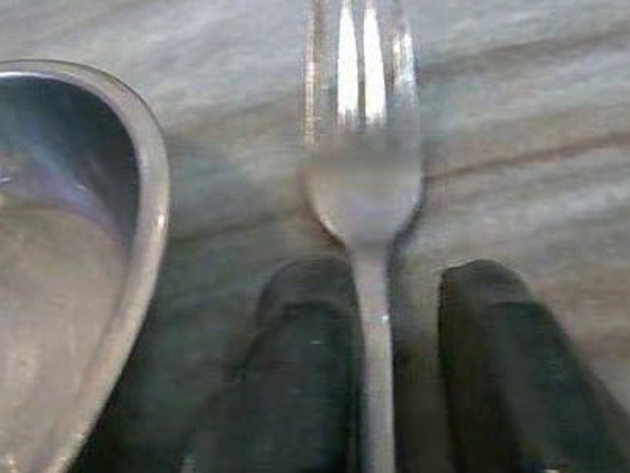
> Depth to the fork at (364, 165), please. [centimeters]
12.8 cm
> Depth to the spot at (442, 302), please. [centimeters]
9.9 cm
> Depth to the spot at (381, 140), please. [centimeters]
13.0 cm
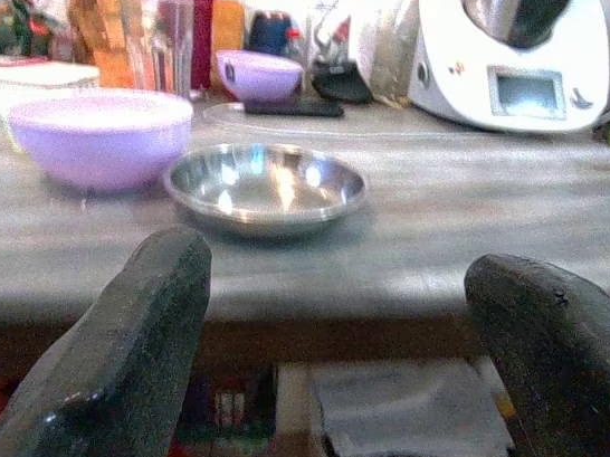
> Depth to the spot at (167, 101), please. [centimeters]
40.9 cm
> Depth to the steel dish at (265, 183), please. [centimeters]
38.0 cm
> Depth to the spot at (577, 257), please. [centimeters]
32.2 cm
